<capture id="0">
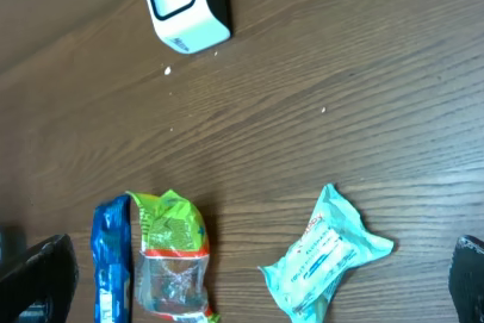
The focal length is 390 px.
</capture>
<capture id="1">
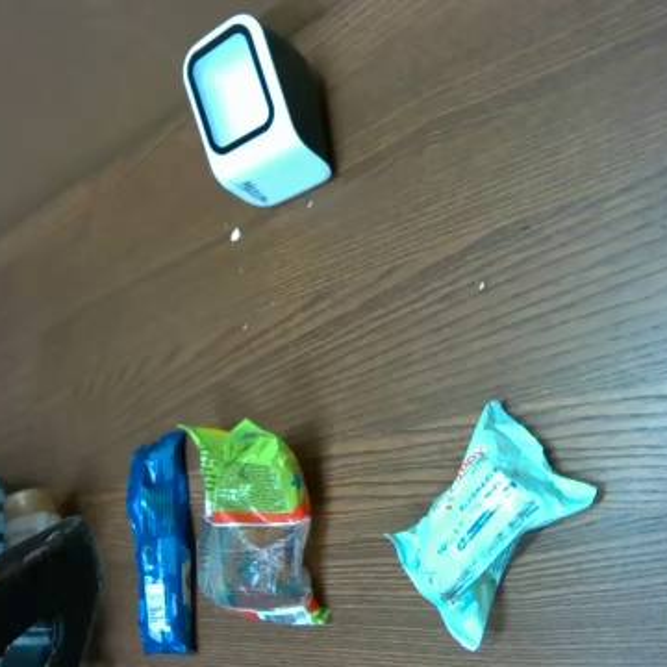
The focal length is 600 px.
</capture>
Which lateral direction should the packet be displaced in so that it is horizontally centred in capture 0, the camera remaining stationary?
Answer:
left
